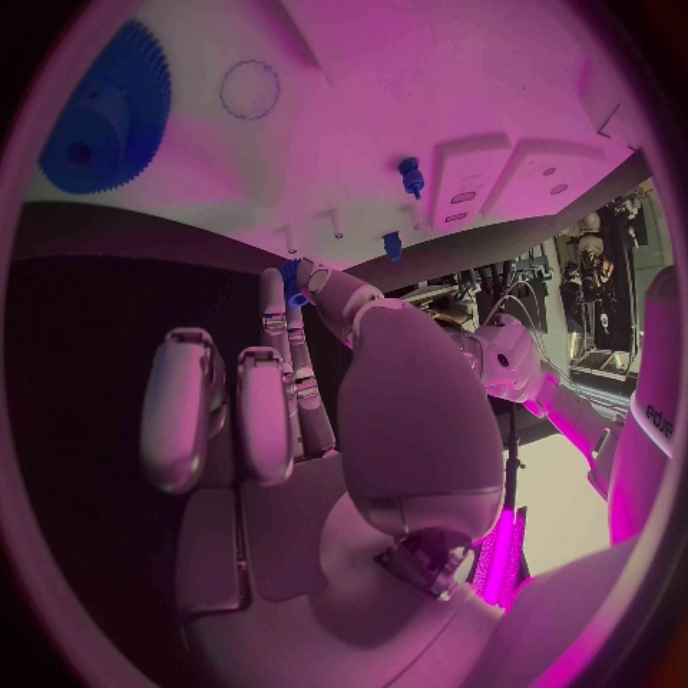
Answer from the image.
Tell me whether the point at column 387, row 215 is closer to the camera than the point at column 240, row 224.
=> no
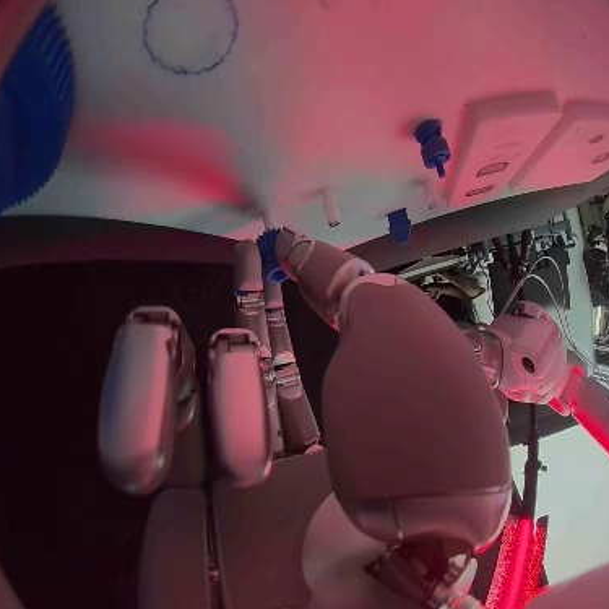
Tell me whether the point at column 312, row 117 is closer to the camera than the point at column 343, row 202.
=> yes
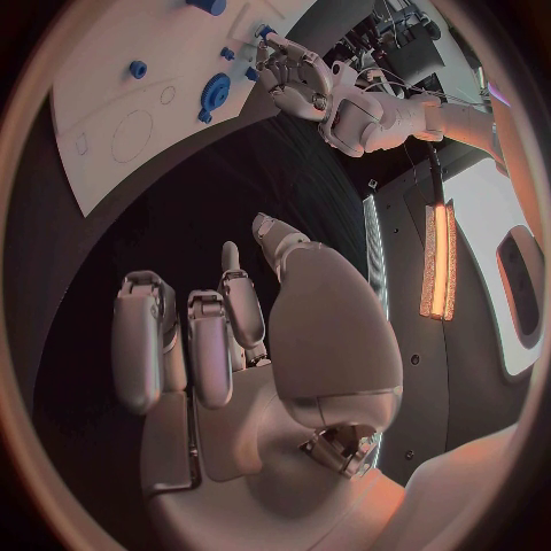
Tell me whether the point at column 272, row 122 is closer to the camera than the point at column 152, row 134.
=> no
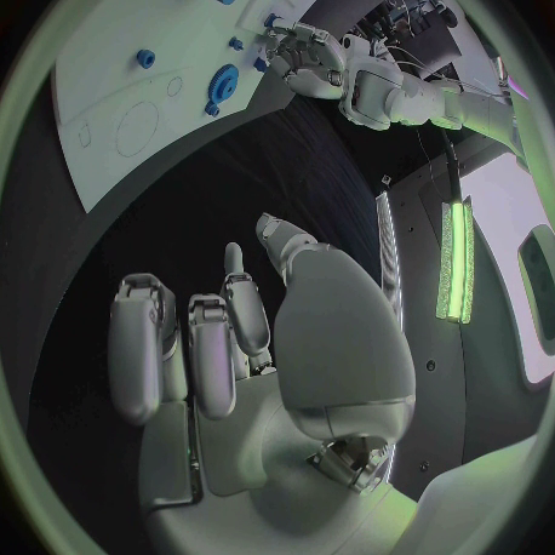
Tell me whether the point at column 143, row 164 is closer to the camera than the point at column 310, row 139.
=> yes
